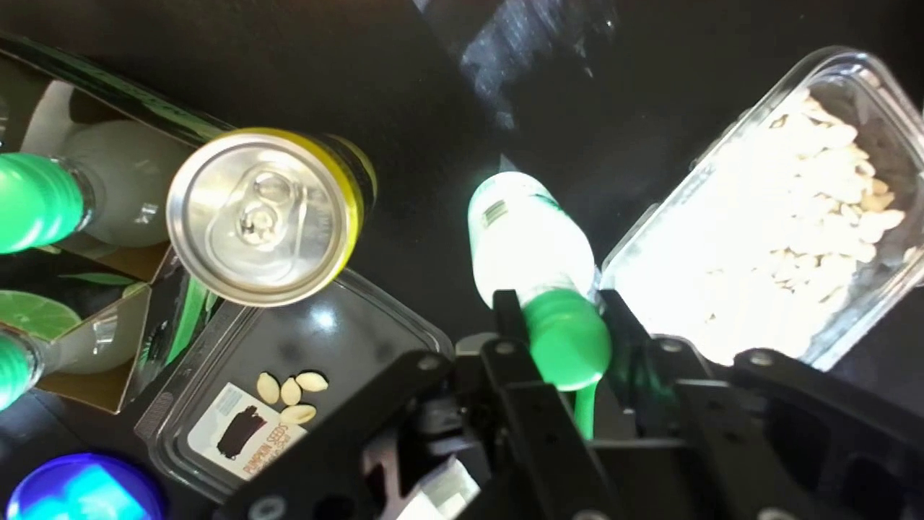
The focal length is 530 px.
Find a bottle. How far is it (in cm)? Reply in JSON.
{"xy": [91, 190], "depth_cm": 16.1}
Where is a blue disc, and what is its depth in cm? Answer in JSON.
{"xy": [84, 486], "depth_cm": 32.6}
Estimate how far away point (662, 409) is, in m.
0.114
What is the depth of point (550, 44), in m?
0.302
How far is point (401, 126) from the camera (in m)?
0.304
